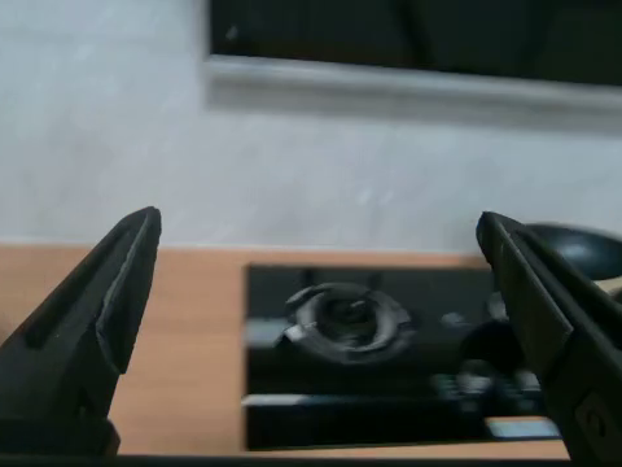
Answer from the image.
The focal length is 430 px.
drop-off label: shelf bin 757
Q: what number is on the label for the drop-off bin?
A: the drop-off label says shelf bin 757.
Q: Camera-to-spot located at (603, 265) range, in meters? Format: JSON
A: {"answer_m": 0.685}
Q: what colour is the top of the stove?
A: glossy black
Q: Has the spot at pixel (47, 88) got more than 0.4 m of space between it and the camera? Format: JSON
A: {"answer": true}
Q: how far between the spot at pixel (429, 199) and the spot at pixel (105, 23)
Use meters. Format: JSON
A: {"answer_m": 0.679}
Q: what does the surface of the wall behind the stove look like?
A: it's a pale grey with a faint, cloudy mottling.
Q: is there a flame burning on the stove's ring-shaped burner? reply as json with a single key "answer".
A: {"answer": "no"}
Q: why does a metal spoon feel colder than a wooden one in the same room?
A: metal conducts heat away from your hand faster than wood does, so it feels colder even at the same temperature.
